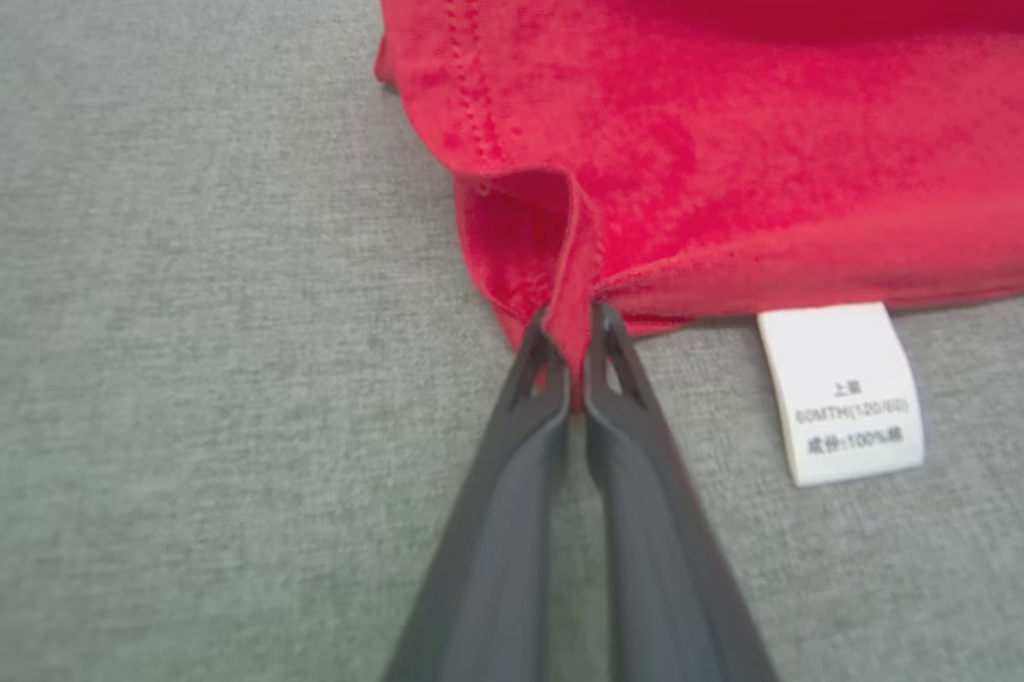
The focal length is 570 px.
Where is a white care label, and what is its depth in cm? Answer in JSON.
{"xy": [842, 394], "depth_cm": 10.3}
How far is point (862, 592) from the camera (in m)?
0.092
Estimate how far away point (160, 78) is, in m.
0.141
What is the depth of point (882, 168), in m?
0.132
